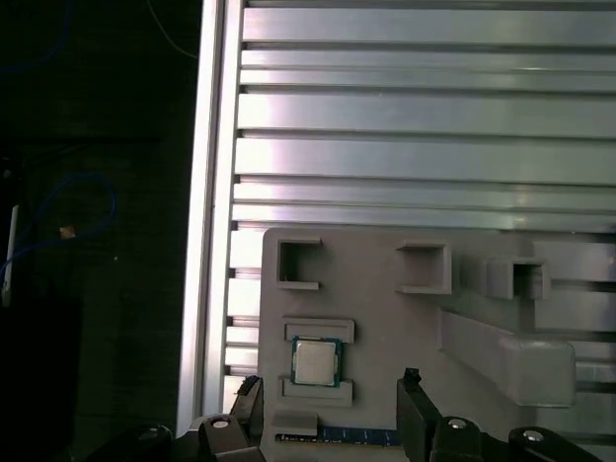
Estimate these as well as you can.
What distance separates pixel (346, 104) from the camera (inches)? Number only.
13.4
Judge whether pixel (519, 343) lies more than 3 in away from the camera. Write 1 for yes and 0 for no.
1
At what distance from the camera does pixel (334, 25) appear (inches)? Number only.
13.6
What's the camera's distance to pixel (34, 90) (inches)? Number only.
50.9
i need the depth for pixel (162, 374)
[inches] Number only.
46.3
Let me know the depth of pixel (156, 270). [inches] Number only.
47.6
